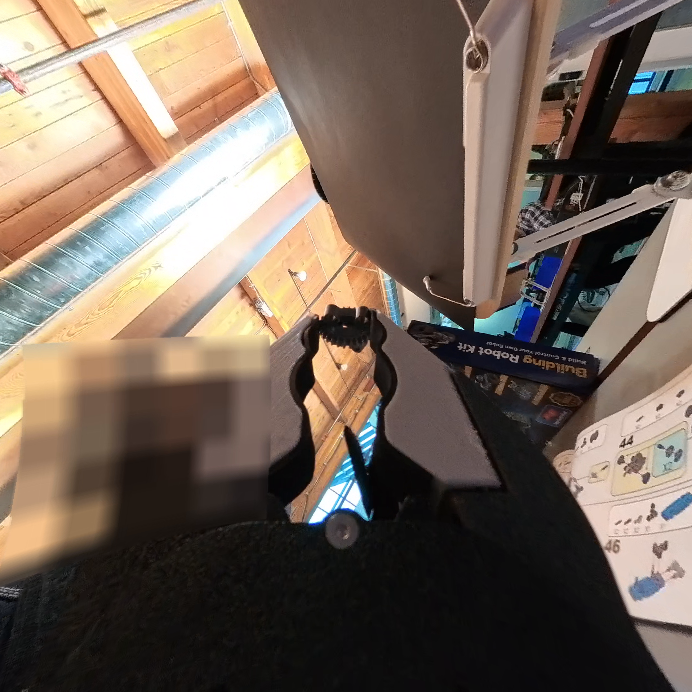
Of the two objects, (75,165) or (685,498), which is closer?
(685,498)

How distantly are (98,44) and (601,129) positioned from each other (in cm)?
227.6

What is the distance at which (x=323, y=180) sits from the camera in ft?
1.342

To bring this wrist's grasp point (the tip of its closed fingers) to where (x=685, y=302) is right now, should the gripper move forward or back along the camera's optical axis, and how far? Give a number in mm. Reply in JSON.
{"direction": "forward", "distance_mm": 45}

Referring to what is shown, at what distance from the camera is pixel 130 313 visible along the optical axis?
189.5 cm

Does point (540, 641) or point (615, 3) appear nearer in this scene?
point (540, 641)

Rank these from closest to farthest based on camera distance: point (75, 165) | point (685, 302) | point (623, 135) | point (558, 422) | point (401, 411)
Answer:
point (401, 411) → point (685, 302) → point (558, 422) → point (623, 135) → point (75, 165)

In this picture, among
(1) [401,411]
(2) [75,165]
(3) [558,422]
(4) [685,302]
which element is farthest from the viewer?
(2) [75,165]

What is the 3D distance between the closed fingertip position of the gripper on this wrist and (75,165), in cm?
274.8

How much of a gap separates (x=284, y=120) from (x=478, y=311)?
2.407m

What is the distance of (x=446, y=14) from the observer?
0.454ft

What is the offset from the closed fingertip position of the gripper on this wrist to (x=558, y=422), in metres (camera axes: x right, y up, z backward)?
(0.282, -0.116, -0.232)

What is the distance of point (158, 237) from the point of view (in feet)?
6.221

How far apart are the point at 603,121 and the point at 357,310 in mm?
1529

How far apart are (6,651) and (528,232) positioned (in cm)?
191.2

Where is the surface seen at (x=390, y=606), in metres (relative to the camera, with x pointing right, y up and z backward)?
(0.007, -0.039, -0.043)

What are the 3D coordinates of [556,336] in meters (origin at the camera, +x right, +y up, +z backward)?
(1.394, 0.066, -1.921)

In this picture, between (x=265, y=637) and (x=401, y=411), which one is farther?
(x=401, y=411)

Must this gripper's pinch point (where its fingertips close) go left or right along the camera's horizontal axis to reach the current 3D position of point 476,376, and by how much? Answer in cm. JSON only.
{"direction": "right", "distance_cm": 17.4}

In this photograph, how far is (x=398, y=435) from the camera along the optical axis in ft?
0.242

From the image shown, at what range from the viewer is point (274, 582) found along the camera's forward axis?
0.149ft

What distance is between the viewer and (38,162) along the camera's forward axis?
1.766 meters

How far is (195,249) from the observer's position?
2.098m

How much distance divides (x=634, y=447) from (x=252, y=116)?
2470 millimetres

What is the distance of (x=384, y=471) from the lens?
0.240 feet

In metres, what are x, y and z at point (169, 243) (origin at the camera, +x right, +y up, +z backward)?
(-1.188, 0.687, -1.951)

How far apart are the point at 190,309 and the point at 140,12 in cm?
194.0
